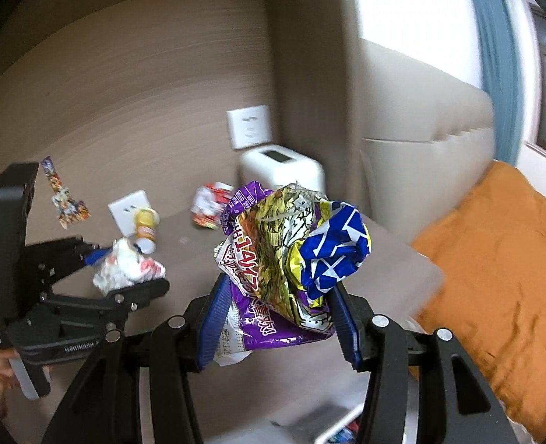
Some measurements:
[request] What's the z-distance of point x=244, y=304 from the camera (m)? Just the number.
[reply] 0.119
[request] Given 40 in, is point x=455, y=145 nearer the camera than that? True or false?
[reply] true
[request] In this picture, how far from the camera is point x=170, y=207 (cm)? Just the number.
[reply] 47.2
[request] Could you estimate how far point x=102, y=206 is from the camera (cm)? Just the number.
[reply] 38.5
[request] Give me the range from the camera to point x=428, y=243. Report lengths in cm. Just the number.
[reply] 63.3
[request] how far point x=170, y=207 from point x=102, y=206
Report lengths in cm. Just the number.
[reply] 16.0
